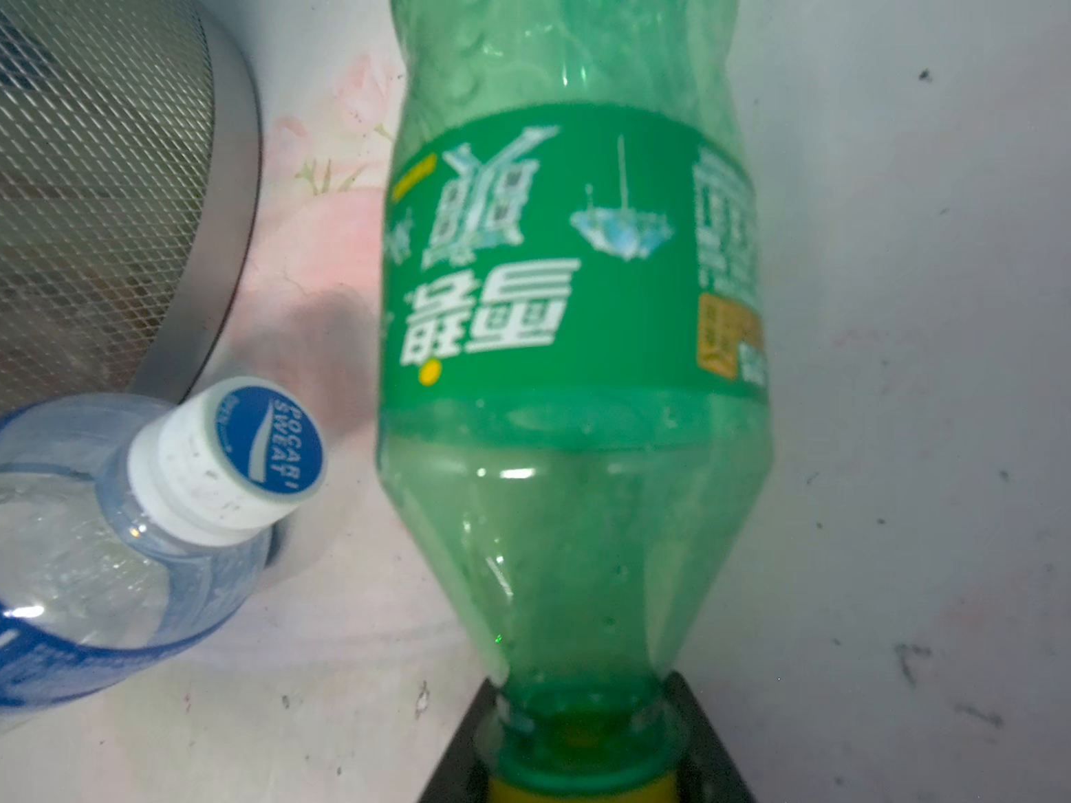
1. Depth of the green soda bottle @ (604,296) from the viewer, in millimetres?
55 millimetres from the camera.
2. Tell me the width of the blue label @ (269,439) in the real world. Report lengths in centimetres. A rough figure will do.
Close to 2 centimetres.
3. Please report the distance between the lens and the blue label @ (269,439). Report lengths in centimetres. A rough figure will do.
About 10 centimetres from the camera.
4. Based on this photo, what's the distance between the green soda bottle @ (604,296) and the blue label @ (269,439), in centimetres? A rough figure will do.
Around 9 centimetres, point to point.
